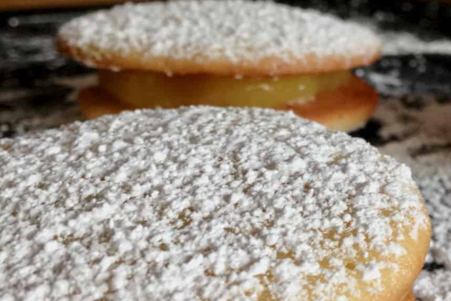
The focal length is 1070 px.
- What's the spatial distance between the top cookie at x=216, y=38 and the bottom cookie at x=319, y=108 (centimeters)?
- 2.3 cm
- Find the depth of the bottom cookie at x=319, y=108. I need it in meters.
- 0.204 m
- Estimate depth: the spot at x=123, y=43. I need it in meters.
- 0.195 m
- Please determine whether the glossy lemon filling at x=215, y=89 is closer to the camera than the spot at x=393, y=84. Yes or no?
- yes
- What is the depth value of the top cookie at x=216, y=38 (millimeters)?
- 198 mm
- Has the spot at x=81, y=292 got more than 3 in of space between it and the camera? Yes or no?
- yes
